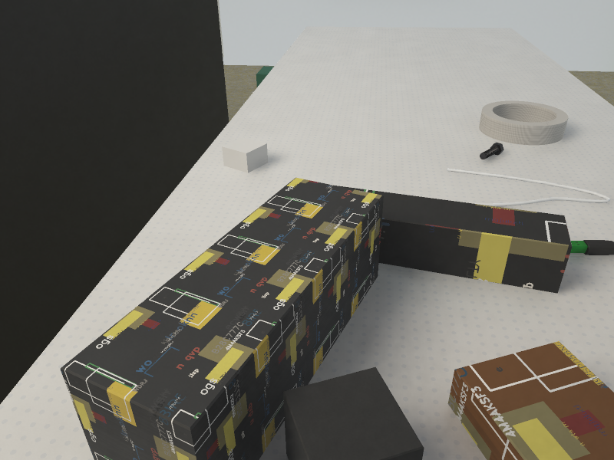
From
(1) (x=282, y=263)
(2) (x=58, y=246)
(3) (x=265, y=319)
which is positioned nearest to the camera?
(3) (x=265, y=319)

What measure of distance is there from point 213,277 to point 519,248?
8.44 inches

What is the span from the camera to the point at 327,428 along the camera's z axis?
0.207 meters

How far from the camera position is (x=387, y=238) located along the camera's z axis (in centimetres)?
37.5

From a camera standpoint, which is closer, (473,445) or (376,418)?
(376,418)

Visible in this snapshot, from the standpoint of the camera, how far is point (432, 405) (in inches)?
10.71

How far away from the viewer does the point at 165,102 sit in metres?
1.075

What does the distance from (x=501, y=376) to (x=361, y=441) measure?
0.093m

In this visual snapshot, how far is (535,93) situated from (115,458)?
785 mm

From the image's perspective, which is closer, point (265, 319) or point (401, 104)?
point (265, 319)

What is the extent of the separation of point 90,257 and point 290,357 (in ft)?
2.179

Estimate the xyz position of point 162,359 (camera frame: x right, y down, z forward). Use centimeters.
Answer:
(-6.1, 5.5, 21.0)

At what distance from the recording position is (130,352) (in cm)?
21.4

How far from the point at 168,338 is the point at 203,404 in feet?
0.139

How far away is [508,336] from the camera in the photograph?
31.7 cm

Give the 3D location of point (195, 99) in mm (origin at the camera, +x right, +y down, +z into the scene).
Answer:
(-281, -329, 1253)

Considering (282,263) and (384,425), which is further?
(282,263)

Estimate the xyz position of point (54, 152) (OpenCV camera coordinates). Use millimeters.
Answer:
(-359, -110, 708)

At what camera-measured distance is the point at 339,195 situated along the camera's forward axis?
0.338 meters

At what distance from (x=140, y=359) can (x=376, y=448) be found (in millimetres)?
104

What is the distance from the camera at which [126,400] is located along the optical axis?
19.3cm

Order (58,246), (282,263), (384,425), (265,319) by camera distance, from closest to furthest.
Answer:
1. (384,425)
2. (265,319)
3. (282,263)
4. (58,246)

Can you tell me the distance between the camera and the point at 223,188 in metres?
0.506
